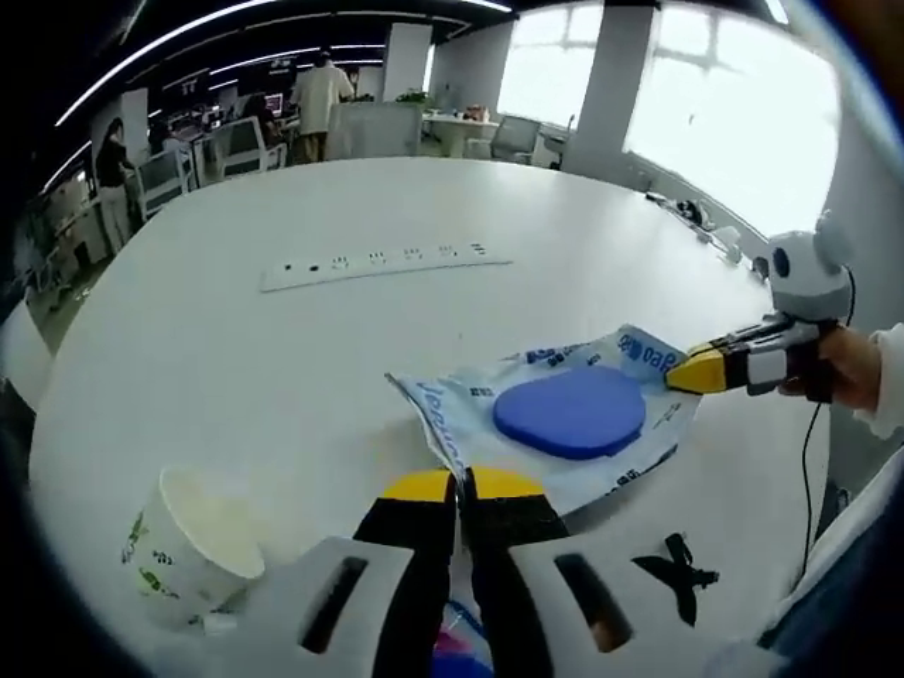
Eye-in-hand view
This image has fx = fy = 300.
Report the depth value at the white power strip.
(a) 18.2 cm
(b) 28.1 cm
b
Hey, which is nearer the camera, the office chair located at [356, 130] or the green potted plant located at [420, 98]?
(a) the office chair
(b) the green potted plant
a
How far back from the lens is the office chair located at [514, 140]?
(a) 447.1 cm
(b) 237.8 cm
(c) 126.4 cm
b
